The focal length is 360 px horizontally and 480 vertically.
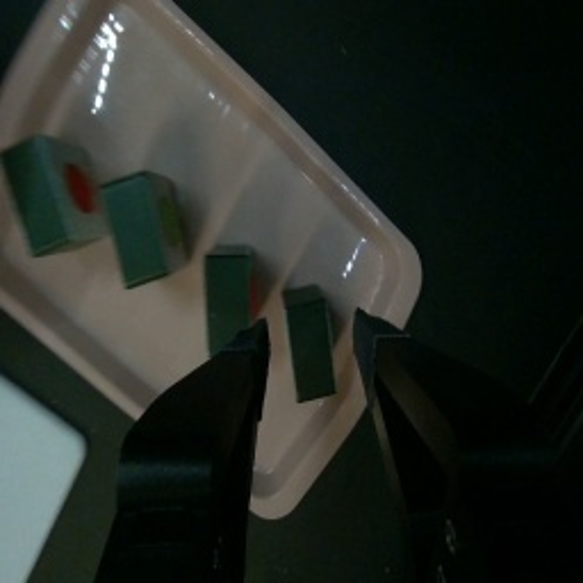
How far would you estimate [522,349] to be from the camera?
231mm

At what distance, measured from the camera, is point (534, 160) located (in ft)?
0.73

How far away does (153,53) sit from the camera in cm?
20.4

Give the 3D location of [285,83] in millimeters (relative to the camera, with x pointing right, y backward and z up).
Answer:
(-5, -211, 93)

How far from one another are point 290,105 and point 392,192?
74 millimetres

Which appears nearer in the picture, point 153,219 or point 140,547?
point 140,547

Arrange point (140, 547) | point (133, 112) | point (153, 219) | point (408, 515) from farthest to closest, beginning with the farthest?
point (133, 112) > point (153, 219) > point (408, 515) > point (140, 547)

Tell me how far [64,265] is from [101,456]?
9.3 cm

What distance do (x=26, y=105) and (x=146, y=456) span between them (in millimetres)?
198

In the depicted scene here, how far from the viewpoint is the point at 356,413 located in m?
0.22

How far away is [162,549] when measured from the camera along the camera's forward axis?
67 millimetres

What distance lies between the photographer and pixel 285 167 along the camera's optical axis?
8.46 inches

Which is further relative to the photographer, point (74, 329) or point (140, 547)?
point (74, 329)

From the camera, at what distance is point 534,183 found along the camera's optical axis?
0.22m

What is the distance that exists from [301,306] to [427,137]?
11.3 centimetres

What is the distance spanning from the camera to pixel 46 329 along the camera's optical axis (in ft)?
0.69

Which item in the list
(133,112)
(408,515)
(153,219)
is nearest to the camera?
(408,515)

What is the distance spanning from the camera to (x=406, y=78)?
0.21 meters

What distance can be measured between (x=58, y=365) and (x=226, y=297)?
126 millimetres

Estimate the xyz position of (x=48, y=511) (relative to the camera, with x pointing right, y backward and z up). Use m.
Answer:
(-0.158, -0.227, -0.105)

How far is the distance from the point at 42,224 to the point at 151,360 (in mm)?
81

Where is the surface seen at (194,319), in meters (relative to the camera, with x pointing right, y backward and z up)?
(-0.062, -0.221, -0.013)

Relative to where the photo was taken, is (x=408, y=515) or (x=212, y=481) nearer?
(x=212, y=481)
